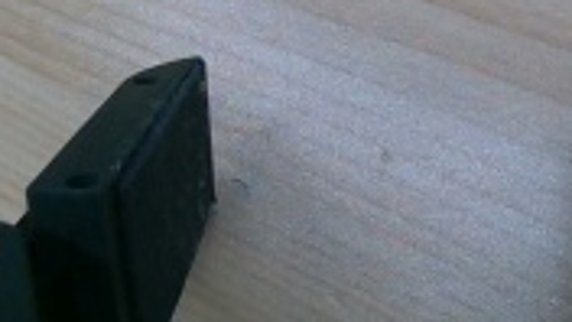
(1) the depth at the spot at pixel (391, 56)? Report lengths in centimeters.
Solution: It's about 11.5 centimeters away.
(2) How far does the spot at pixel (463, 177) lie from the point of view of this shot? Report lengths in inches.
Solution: It's 4.1 inches away.
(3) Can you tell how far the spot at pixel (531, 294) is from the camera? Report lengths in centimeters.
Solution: Roughly 9.8 centimeters from the viewpoint.
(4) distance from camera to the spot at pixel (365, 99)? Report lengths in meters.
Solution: Somewhere near 0.112 meters.
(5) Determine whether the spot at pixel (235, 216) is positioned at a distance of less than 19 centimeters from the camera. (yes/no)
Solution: Yes.
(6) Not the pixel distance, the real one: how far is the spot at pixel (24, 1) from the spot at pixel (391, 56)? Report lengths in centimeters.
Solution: Just about 6.4 centimeters.
